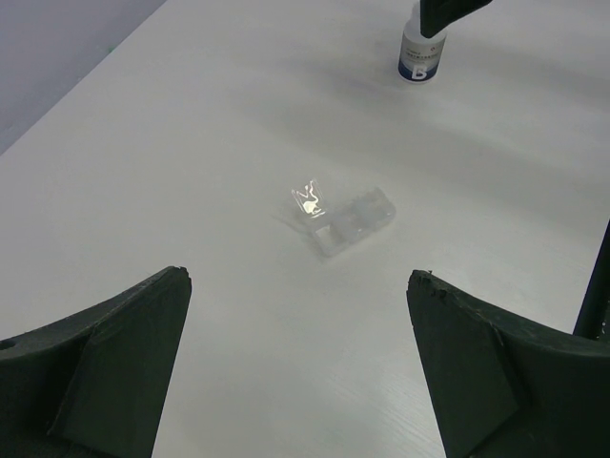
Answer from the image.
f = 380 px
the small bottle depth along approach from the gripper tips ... 364 mm
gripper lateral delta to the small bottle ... 143 mm right
